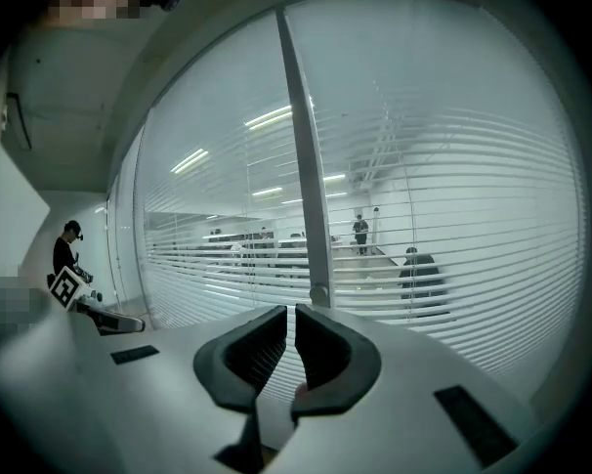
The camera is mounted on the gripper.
In this picture, how far from the camera is the spot at pixel (340,152)?
It's 0.271 m away.

I want to know how far the spot at pixel (325,162) is from the spot at pixel (340,152).
Close to 0.037 m.

i need the depth for the spot at pixel (325,162)
About 0.280 m.

how far away is the spot at pixel (168,168) from the camera in this shot
Somewhere near 0.516 m.

How much distance lies between the spot at pixel (369,308) and the spot at pixel (213,287), point to point?
My estimate is 0.443 m.

I'd like to know the distance between the spot at pixel (168,168) and the spot at pixel (182,154).
~0.129 m

From the camera, how far is the spot at pixel (254,319)?
The depth is 0.083 m.

